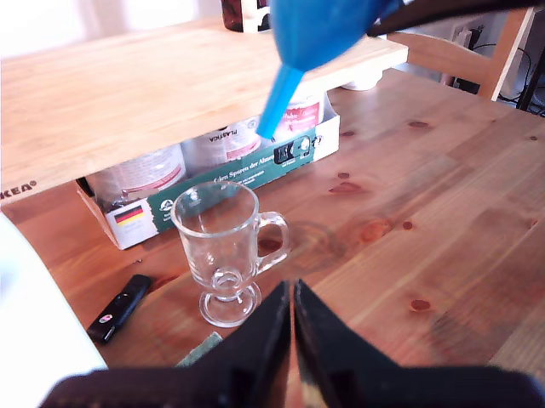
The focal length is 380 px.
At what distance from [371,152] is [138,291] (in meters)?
0.36

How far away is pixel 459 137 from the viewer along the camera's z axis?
569mm

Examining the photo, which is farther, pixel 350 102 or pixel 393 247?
pixel 350 102

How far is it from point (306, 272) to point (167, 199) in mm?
165

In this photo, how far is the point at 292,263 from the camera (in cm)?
38.8

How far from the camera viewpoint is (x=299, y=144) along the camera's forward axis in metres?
0.49

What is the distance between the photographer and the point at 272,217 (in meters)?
0.29

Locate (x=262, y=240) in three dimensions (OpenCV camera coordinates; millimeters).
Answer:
(-21, 31, 415)

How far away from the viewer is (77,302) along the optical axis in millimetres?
360

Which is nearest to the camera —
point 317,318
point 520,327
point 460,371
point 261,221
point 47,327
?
point 460,371

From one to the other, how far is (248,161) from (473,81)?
57.9cm

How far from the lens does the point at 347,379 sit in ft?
0.20

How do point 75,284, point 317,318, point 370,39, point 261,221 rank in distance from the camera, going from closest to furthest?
point 317,318 → point 261,221 → point 75,284 → point 370,39

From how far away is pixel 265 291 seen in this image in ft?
1.19

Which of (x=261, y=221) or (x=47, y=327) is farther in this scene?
(x=261, y=221)

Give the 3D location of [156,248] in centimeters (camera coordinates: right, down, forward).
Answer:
(-13.4, 4.0, 41.0)

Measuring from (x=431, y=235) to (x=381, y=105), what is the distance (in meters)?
0.32

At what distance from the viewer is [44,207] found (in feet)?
1.53

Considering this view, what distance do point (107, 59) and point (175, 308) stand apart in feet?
1.00

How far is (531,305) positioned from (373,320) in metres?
0.14

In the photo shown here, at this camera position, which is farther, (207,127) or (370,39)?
(370,39)

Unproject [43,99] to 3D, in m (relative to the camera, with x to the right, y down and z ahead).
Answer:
(-0.229, -0.109, 0.372)

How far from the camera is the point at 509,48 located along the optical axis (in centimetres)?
70.6
